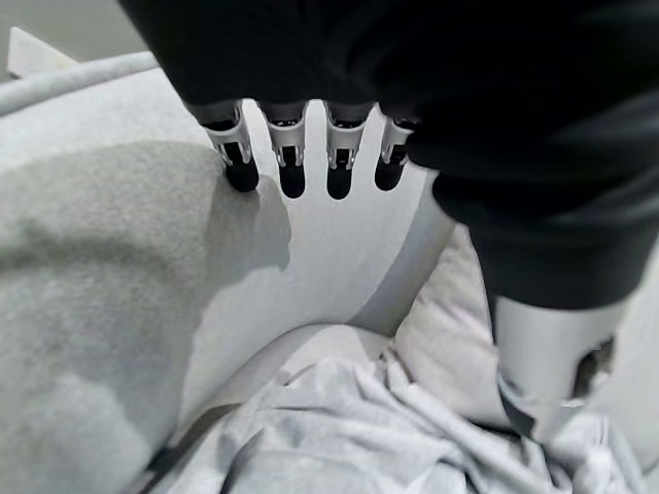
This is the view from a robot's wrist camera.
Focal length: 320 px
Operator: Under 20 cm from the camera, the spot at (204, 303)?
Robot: yes
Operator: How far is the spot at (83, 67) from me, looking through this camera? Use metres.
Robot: 0.107 m
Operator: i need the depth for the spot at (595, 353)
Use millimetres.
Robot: 64 mm
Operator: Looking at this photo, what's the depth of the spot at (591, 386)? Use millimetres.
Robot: 70 mm
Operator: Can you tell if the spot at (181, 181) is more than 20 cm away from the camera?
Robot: no
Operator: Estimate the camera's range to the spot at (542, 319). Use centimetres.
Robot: 6.1 cm
